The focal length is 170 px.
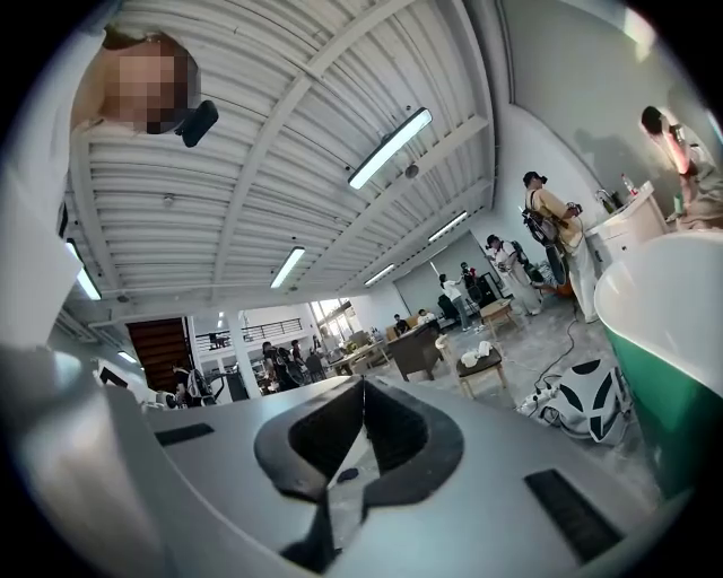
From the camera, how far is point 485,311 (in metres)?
2.630

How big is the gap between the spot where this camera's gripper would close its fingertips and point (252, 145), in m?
2.112

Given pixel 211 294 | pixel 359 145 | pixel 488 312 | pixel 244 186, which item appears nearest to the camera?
pixel 244 186

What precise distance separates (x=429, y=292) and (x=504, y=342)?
266.8 cm

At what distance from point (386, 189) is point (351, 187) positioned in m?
0.618

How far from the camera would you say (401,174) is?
2.387 m

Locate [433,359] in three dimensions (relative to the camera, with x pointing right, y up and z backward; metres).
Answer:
(1.071, -1.111, -2.474)

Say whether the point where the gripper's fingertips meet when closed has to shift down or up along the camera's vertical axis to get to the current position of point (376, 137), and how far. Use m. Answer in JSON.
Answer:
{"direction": "up", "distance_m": 1.893}

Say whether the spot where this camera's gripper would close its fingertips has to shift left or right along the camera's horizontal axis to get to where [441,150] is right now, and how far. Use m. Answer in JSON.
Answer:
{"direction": "right", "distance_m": 1.125}

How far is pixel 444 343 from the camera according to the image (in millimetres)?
1343

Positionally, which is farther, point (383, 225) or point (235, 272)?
point (383, 225)

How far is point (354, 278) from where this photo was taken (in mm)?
4857

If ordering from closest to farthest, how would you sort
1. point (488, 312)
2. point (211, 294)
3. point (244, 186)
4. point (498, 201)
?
1. point (244, 186)
2. point (488, 312)
3. point (211, 294)
4. point (498, 201)

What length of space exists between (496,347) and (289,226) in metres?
3.601

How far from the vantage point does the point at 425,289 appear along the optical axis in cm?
464.8

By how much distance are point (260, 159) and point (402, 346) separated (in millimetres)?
2854

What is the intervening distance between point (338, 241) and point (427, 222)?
2404mm

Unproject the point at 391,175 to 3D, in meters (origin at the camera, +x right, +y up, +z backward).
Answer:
(0.409, 1.767, -2.356)

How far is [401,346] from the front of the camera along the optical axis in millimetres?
2460

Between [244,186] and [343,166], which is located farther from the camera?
[343,166]

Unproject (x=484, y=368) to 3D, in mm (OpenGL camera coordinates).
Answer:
(831, -557, -990)

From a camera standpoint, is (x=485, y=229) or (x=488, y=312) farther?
(x=485, y=229)

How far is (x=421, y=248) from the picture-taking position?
456.4cm

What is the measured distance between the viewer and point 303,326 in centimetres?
444.3

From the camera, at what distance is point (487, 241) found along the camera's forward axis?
8.921 feet

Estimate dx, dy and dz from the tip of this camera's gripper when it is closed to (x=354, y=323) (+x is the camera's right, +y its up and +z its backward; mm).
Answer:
(-287, -874, -4417)

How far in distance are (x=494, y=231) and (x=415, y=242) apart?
7.794 feet
